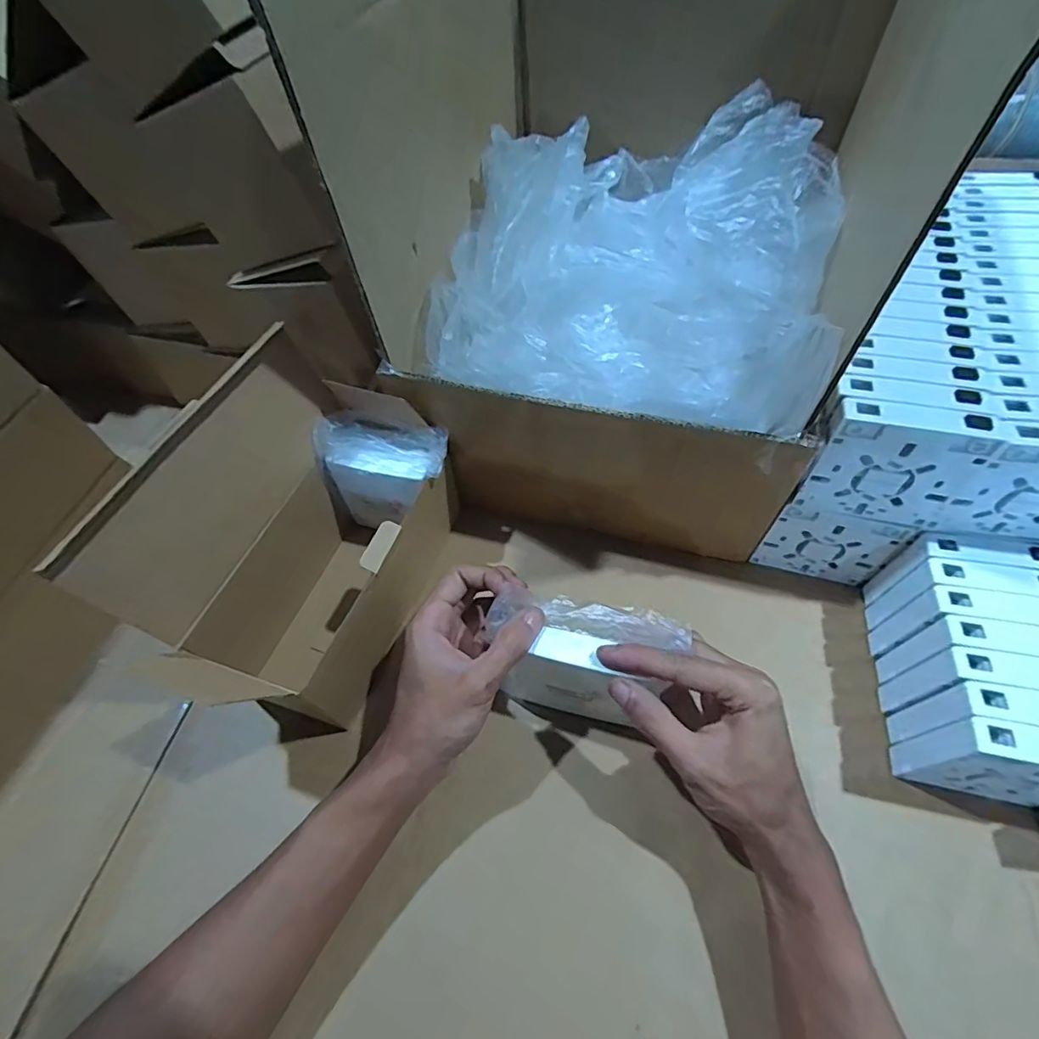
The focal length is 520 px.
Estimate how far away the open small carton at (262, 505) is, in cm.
37.9
